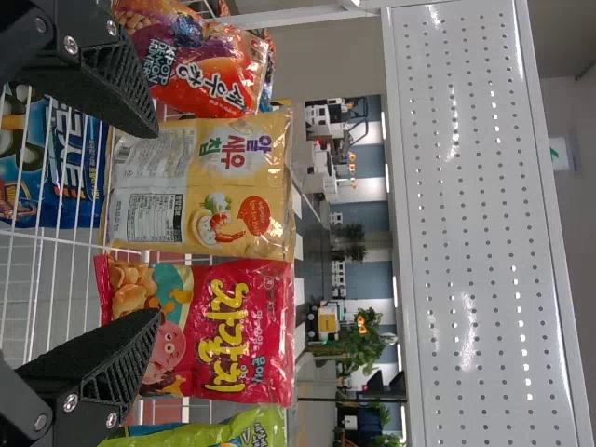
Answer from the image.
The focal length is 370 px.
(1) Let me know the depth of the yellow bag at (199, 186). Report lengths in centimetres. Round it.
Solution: From the viewpoint of this photo, the yellow bag at (199, 186) is 42 cm away.
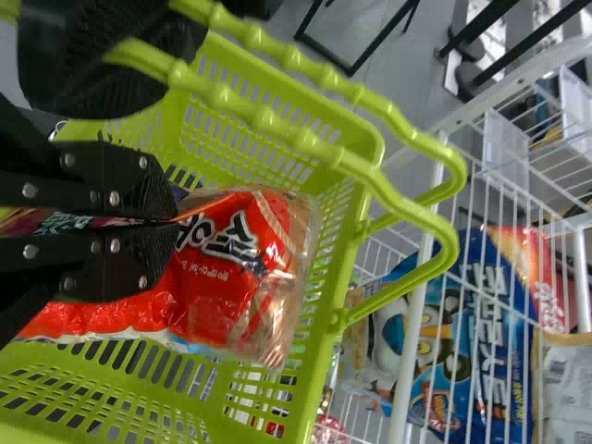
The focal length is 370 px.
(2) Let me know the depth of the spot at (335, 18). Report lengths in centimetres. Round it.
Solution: From the viewpoint of this photo, the spot at (335, 18) is 197 cm away.
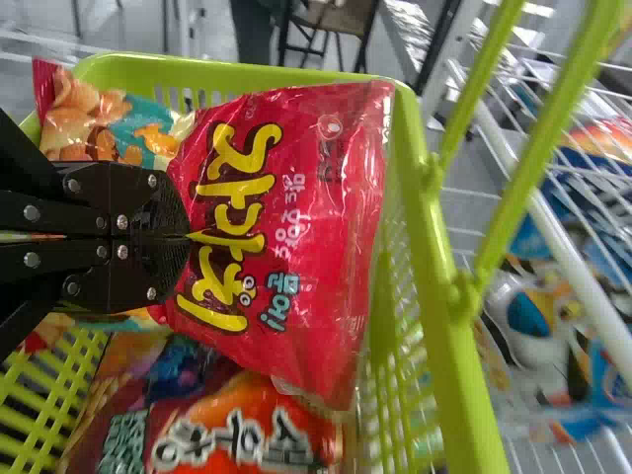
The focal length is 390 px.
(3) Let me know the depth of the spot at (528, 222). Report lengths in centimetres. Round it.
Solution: From the viewpoint of this photo, the spot at (528, 222) is 41 cm away.
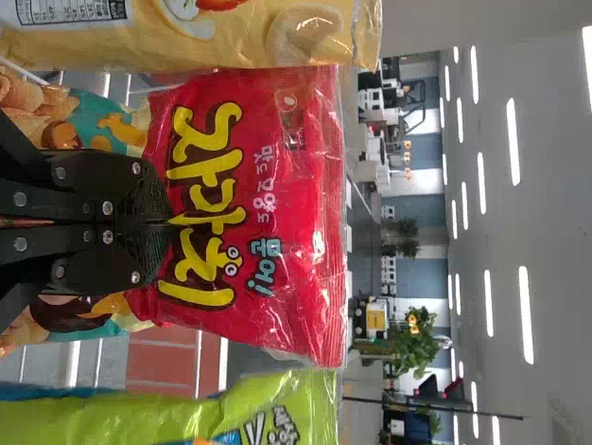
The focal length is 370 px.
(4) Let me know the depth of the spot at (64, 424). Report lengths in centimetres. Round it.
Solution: From the viewpoint of this photo, the spot at (64, 424) is 15 cm away.
